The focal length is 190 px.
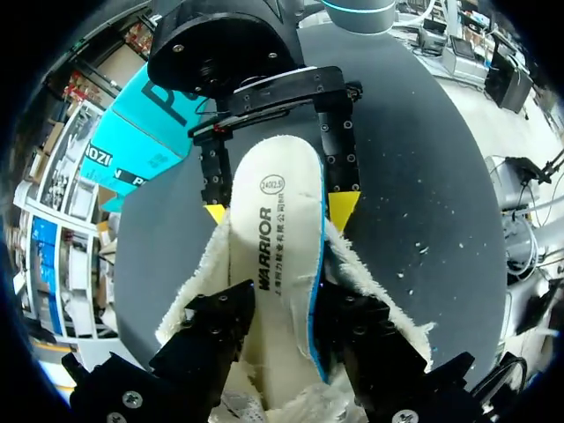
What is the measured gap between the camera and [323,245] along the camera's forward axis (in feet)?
0.331

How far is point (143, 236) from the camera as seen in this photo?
0.743ft

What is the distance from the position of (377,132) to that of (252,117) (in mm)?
117

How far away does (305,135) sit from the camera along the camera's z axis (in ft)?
0.575

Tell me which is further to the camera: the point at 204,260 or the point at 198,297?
the point at 204,260

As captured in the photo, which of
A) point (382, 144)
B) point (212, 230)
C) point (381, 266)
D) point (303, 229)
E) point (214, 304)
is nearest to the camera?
point (214, 304)

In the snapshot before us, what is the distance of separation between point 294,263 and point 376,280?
69 millimetres

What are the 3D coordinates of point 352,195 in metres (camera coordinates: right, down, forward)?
(0.040, -0.013, 0.109)

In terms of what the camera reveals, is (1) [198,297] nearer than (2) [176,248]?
Yes

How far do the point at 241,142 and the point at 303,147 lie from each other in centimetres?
11.7

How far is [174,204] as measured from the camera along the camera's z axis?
21.5cm

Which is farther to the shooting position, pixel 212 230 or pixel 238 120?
pixel 212 230

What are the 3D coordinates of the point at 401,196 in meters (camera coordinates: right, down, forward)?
(0.093, -0.016, 0.130)

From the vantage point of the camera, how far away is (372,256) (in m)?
0.127

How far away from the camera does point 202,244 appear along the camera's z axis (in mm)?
180

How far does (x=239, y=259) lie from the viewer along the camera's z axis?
0.111m

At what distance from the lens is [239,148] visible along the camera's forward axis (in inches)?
7.82

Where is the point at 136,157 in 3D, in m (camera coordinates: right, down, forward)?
(-0.239, -0.094, 0.211)

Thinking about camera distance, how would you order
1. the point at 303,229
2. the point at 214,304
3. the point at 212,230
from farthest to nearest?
1. the point at 212,230
2. the point at 303,229
3. the point at 214,304

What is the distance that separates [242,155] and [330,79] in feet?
0.430

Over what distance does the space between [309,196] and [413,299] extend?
0.363 feet

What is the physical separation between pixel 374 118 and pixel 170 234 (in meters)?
0.271

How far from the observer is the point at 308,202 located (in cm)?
10.3
